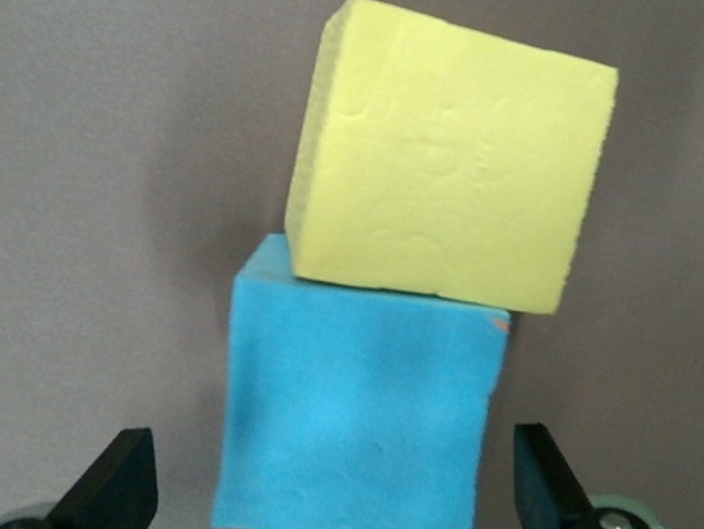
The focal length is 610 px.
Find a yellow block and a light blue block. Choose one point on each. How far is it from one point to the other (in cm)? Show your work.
Yellow block: pixel (452, 142), depth ≈ 13.0 cm
Light blue block: pixel (360, 387), depth ≈ 13.5 cm
Difference in the image plane ≈ 5.7 cm
Depth difference = 13.5 − 13.0 = 0.5 cm
Straight-line distance = √(difference in the image plane² + depth difference²) = √(5.7² + 0.5²) = 5.7 cm
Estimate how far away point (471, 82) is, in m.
0.128
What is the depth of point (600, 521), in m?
0.105
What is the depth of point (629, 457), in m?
0.228
